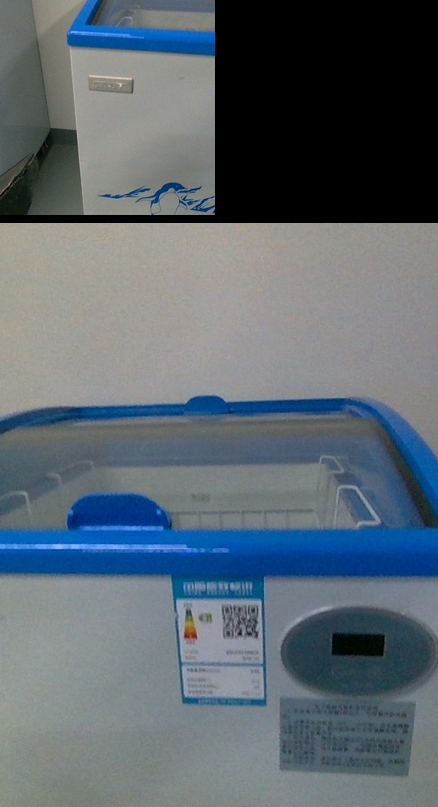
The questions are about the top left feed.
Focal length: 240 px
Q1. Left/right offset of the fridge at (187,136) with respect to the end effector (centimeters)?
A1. right 12.2

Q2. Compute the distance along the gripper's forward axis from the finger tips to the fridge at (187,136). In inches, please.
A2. 9.8

